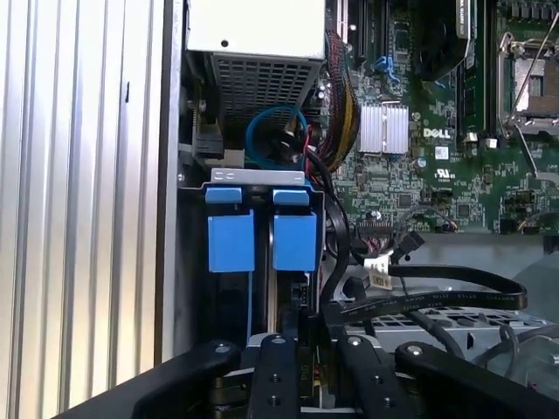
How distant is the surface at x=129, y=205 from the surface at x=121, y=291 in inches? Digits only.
3.1
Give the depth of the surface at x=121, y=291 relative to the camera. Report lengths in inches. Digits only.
12.1
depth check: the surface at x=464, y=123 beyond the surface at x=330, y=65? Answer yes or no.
yes
